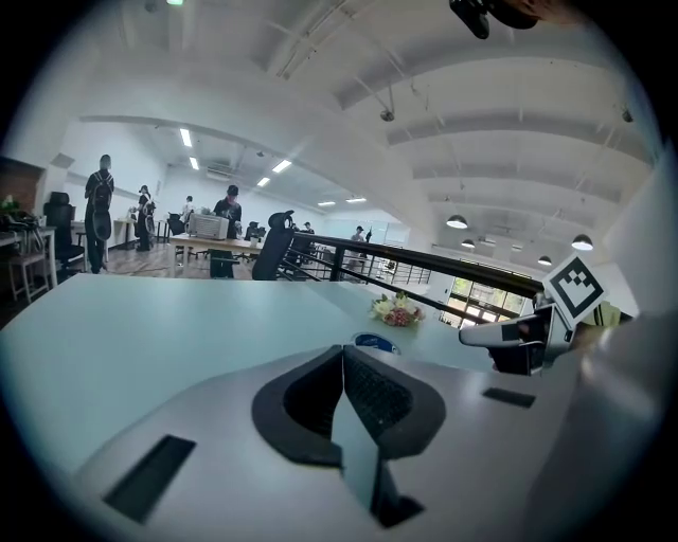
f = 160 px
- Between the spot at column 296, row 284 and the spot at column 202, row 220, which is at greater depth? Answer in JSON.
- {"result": "spot at column 202, row 220"}
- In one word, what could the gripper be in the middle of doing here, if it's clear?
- Unclear
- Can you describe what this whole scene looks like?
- A wide fisheye view looks over a pale tabletop with a dark gripper in the foreground and a small bunch of flowers further back. Behind it is a bright white room with a black railing, desks, office chairs and several people standing around. Dome-shaped lamps hang from the ceiling on the right.
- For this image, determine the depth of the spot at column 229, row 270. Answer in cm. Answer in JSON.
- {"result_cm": 127.7}
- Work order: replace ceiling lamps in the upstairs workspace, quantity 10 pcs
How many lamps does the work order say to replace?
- The work order says to replace 10 pcs.
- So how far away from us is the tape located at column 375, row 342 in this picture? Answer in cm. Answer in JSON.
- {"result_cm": 29.3}
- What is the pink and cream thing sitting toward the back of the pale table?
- It is a small bunch of flowers.
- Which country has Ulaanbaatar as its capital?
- Mongolia
